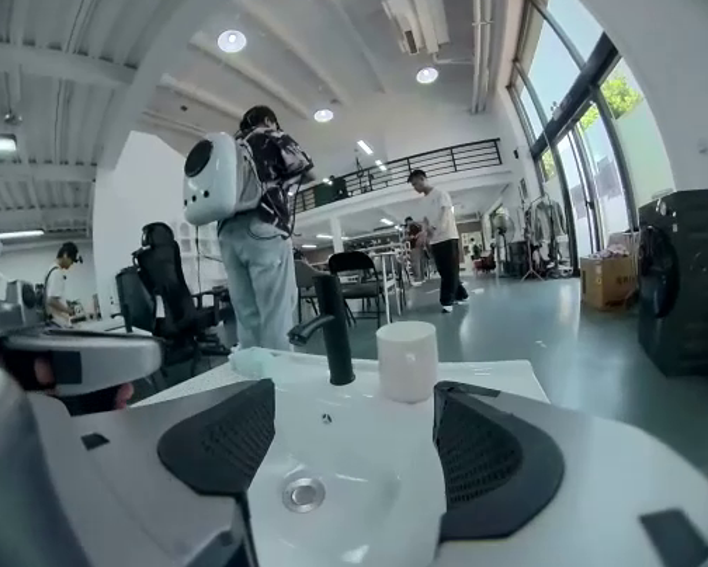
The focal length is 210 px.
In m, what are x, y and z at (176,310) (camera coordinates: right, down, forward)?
(-1.187, 0.189, 1.170)

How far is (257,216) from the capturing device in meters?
0.87

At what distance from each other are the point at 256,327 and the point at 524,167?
545.6cm

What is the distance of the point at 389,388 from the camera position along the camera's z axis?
0.27m

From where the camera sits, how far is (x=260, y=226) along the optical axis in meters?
0.87

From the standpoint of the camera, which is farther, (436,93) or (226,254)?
(436,93)

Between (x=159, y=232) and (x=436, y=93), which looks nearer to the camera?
(x=159, y=232)

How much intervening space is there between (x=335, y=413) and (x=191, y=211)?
899 mm

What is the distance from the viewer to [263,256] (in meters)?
0.88

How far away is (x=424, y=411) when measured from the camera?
243 millimetres

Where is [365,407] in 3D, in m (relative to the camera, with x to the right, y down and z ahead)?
(0.017, 0.173, 0.271)

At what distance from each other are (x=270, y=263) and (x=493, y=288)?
3512mm

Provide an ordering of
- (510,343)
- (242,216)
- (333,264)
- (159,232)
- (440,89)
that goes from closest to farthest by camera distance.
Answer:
(242,216), (159,232), (510,343), (333,264), (440,89)

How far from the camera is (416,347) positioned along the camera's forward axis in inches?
10.02

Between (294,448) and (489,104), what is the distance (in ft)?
23.68

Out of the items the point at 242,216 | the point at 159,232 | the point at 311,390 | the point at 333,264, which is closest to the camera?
the point at 311,390

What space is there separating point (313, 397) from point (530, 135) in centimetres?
578.4

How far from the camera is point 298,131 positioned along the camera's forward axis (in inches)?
228.78

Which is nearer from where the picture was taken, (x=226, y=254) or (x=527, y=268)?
(x=226, y=254)

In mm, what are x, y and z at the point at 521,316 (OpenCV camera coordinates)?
(1606, 323, 1717)

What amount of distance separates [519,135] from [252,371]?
231.39 inches

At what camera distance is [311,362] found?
420 millimetres

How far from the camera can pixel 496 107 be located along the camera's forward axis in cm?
371.6
